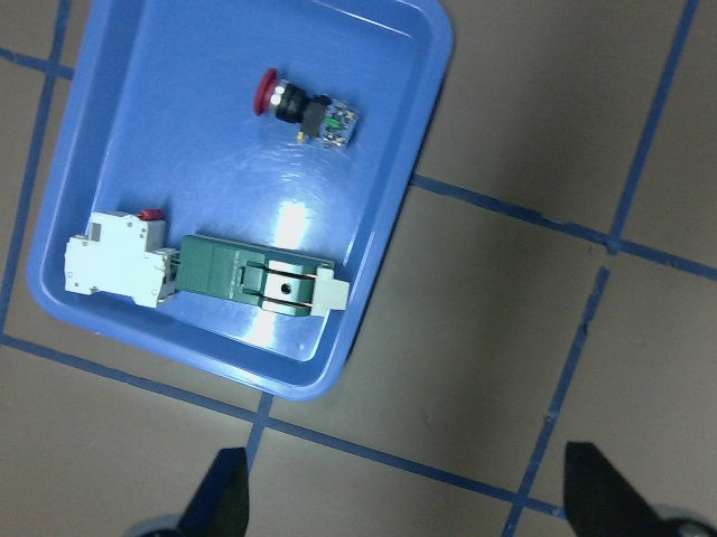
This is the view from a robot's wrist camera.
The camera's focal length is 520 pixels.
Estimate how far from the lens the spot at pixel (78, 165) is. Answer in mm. I'd estimate 412 millimetres.
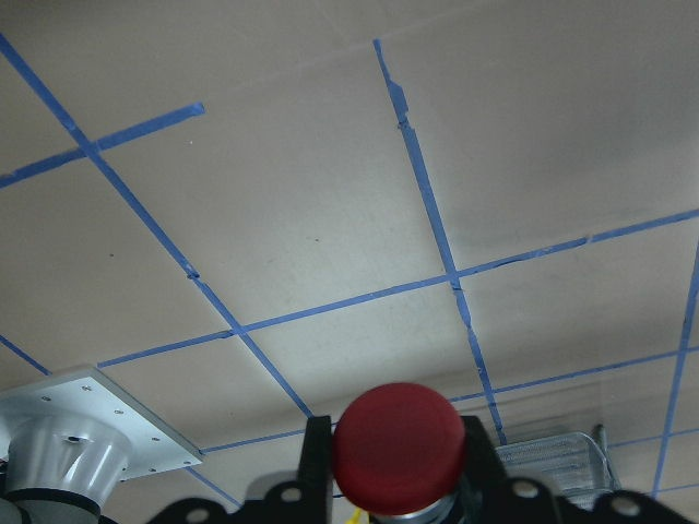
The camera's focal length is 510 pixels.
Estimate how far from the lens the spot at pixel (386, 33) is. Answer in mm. I'd estimate 342 millimetres.
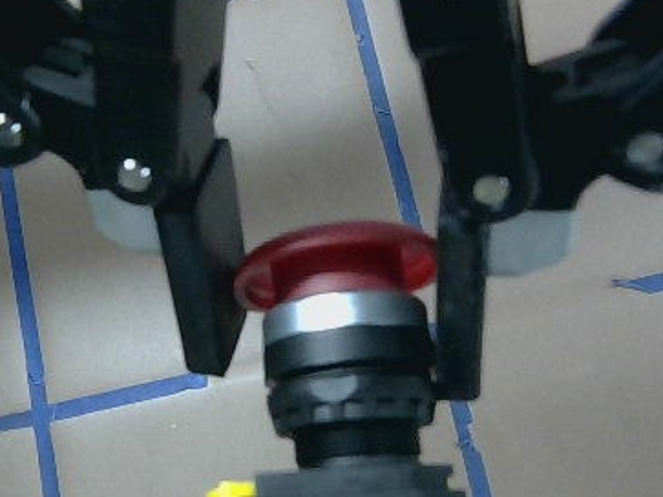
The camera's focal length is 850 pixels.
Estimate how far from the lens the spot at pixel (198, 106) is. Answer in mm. I'd estimate 136 millimetres.
